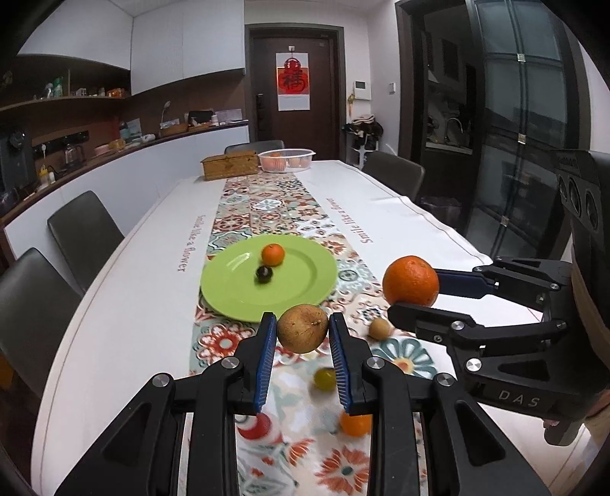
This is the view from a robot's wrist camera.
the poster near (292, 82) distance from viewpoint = 191.1 centimetres
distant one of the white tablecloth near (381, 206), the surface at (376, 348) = the white tablecloth near (381, 206)
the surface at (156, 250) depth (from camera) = 48.5 centimetres
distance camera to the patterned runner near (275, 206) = 65.3 centimetres
